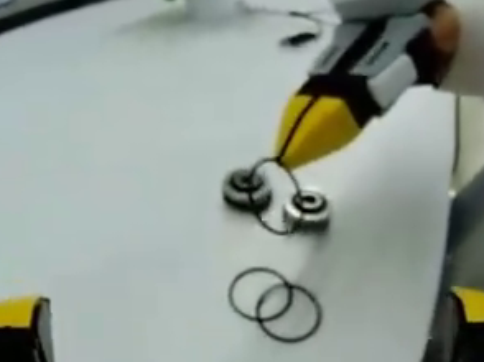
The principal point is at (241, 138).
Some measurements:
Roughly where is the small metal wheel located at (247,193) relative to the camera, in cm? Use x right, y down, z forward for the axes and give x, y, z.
(0.3, 4.6, 28.9)
